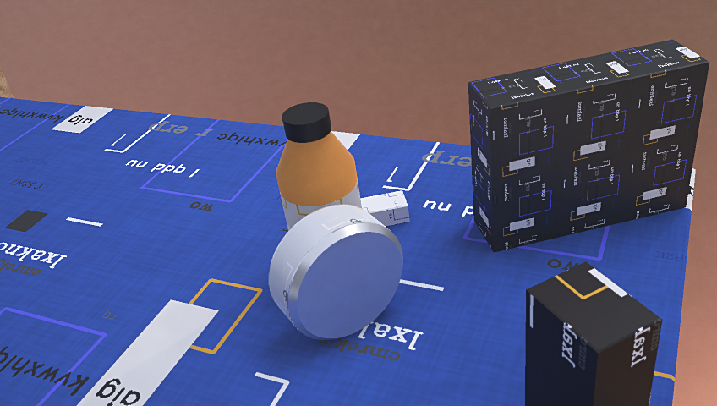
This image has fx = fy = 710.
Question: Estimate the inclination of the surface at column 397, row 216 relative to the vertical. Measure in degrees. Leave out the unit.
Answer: 0

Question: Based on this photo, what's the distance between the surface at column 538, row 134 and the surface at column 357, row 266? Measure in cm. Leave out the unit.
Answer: 15.0

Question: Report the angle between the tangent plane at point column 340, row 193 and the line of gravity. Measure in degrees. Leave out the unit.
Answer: 0

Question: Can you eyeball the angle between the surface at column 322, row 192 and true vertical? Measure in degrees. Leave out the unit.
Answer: 0

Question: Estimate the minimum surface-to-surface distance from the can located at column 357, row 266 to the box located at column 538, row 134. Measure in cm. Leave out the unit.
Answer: 7.9

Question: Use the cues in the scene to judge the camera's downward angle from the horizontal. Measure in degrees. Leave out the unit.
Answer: 34

